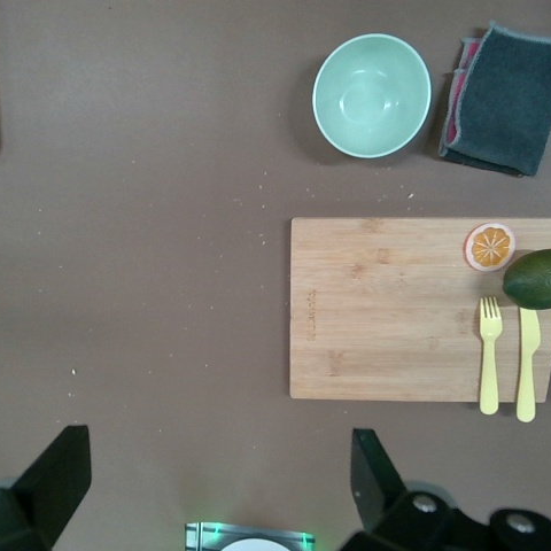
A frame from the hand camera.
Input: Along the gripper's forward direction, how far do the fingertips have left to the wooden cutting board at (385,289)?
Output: 14.9 inches
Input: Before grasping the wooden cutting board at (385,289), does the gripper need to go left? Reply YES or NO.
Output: NO
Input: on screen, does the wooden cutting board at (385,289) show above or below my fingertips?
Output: above
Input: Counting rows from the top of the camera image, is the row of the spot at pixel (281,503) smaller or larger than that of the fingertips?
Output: larger
